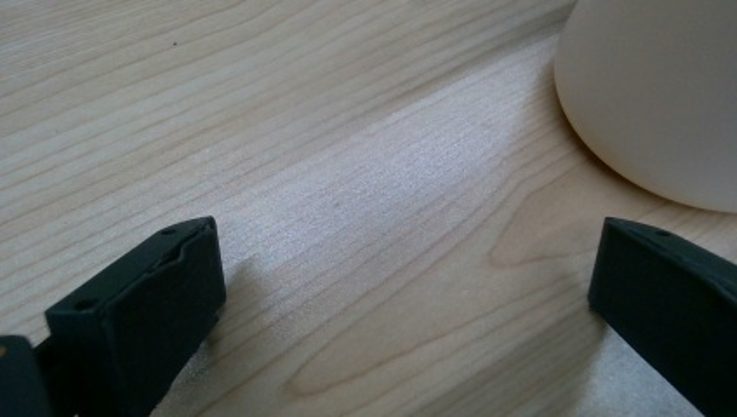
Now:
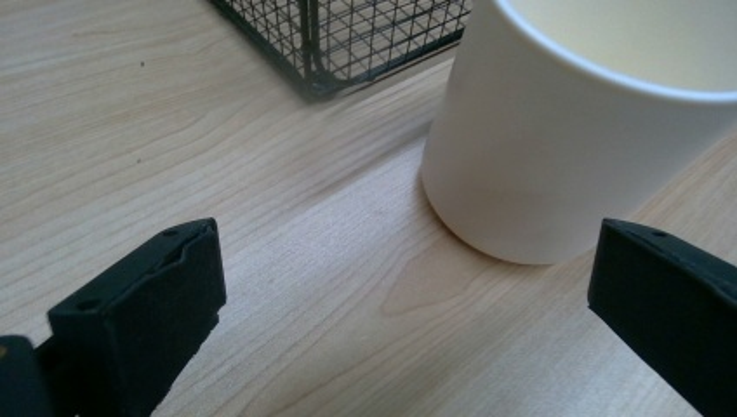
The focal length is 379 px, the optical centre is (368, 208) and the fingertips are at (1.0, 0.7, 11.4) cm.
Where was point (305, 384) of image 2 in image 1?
[380, 349]
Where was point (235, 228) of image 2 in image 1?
[292, 134]
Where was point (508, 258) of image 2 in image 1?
[679, 198]
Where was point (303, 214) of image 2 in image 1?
[382, 121]
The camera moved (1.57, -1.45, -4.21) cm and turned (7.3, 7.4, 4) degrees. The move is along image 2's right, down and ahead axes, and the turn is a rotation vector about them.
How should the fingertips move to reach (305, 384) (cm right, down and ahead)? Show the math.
In image 1: (380, 349)
Lens distortion: small
With the camera's turn undone = (380, 349) rotated by (-7.3, -7.4, -4) degrees = (342, 408)
Shift in x = 342 - 305 = 37 px
Pixels from centre = 342 - 368 = -26 px
Depth = (focal length * move right - pixels from centre * move ahead) / shift = (379 * 1.57 - (-26) * (-4.21)) / 37 = (595.03 - 109.46) / 37 = 485.57 / 37 = 13.1 cm
Right of the camera = (x - centre x) * depth / focal length = (305 - 368) * 13.1 / 379 = -2.2 cm
Down from the camera = (y - centre y) * depth / focal length = (384 - 208) * 13.1 / 379 = 6.1 cm
Offset = (right, down, depth) - fingertips = (-2.2, 6.1, 13.1) - (1.0, 0.7, 11.4) = (-3.2, 5.4, 1.7) cm
Between the fingers? no
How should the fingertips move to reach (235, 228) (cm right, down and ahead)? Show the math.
In image 1: (292, 134)
Lens distortion: small
With the camera's turn undone = (292, 134) rotated by (-7.3, -7.4, -4) degrees = (238, 189)
Shift in y = 189 - 228 = -39 px
Pixels from centre = 189 - 208 = -19 px
Depth = (focal length * move down - pixels from centre * move ahead) / shift = (379 * (-1.45) - (-19) * (-4.21)) / (-39) = (-549.55 - 79.99) / (-39) = -629.54 / (-39) = 16.1 cm
Right of the camera = (x - centre x) * depth / focal length = (235 - 368) * 16.1 / 379 = -5.6 cm
Down from the camera = (y - centre y) * depth / focal length = (228 - 208) * 16.1 / 379 = 0.8 cm
Offset = (right, down, depth) - fingertips = (-5.6, 0.8, 16.1) - (1.0, 0.7, 11.4) = (-6.6, 0.1, 4.7) cm
Between the fingers? no
